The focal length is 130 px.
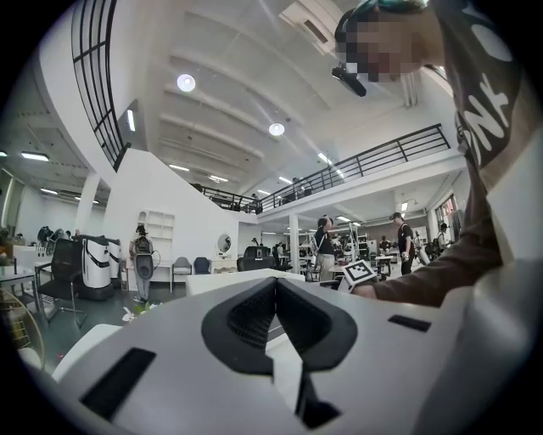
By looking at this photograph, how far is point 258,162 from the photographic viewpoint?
5.497m

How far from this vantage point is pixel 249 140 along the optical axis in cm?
448.0

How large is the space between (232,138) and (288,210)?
3467 millimetres

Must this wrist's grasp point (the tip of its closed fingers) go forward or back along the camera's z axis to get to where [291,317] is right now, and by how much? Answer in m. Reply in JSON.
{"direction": "back", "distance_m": 0.035}

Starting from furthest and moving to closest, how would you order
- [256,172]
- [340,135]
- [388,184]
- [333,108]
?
[256,172]
[340,135]
[333,108]
[388,184]

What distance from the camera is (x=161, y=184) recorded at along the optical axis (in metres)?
2.586

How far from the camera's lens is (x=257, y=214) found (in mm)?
5761

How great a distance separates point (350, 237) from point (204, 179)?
643.5 cm

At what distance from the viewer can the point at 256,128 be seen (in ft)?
13.091

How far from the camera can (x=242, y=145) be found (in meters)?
4.580

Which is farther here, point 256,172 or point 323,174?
point 256,172

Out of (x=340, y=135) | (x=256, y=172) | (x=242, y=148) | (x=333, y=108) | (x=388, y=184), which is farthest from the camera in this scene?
(x=256, y=172)

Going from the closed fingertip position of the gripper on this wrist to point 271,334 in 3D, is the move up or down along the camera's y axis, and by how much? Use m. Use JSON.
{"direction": "down", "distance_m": 0.374}

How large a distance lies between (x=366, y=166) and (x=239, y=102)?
169.25 inches

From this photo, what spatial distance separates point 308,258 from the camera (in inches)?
140.02

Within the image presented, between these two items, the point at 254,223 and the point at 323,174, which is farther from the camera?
the point at 254,223

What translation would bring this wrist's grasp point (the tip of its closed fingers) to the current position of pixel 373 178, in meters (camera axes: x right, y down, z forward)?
(2.449, -0.978, 2.471)

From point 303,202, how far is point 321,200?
580 mm

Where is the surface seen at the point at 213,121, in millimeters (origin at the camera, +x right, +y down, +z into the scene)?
(-2090, -3376, 3660)

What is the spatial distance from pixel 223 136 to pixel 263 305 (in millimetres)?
5471

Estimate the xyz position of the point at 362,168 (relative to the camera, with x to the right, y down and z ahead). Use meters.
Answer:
(2.577, -1.381, 3.108)

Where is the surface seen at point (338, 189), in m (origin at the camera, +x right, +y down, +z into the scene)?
(1.801, -0.742, 3.272)

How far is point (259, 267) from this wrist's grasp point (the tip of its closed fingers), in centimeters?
157.1

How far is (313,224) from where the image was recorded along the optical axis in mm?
5273

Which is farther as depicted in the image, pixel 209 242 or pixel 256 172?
pixel 256 172

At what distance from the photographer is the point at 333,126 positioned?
3545 mm

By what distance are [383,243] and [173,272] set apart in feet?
22.047
